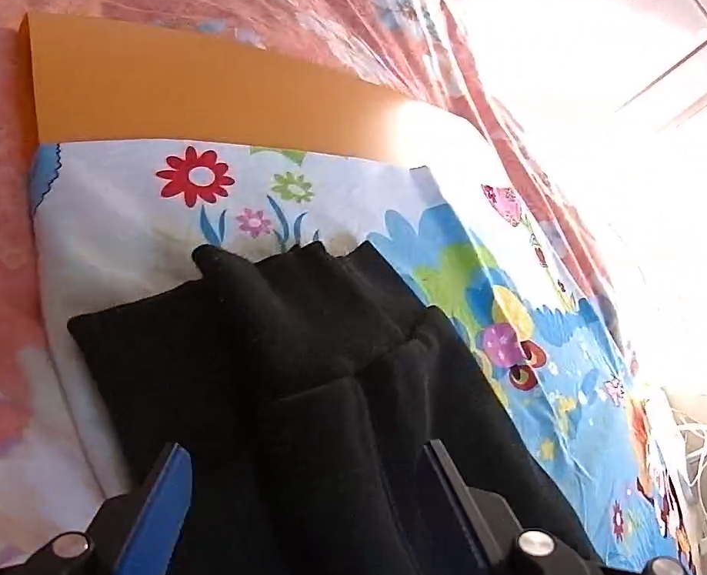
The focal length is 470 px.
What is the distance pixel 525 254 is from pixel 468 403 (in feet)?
1.005

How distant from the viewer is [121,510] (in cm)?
7.8

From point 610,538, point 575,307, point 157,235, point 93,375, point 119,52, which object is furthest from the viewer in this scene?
point 575,307

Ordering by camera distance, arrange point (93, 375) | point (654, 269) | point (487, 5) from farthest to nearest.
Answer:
point (487, 5), point (654, 269), point (93, 375)

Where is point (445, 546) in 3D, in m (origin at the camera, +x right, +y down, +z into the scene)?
(0.020, 0.051, 0.083)

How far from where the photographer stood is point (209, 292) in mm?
186

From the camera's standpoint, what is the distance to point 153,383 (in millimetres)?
155

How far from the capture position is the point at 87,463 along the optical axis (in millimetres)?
136

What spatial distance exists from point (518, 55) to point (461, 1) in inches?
8.75

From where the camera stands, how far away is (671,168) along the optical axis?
2.512 feet

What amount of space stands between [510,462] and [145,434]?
0.615 feet

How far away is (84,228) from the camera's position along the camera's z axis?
173 mm

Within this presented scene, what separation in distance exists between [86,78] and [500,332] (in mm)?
338

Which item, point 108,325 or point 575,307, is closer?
point 108,325

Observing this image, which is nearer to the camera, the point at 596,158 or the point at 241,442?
the point at 241,442

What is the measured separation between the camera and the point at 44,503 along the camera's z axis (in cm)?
11.6

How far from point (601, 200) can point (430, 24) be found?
48.4 centimetres

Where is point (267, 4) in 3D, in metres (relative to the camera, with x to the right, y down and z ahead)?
(-0.084, -0.311, 0.442)

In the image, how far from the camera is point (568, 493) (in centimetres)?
30.7

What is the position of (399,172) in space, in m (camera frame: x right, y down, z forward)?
(0.037, -0.091, 0.366)

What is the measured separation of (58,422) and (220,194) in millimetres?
138

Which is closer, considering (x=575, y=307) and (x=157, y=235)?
(x=157, y=235)

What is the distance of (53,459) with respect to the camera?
0.417 feet
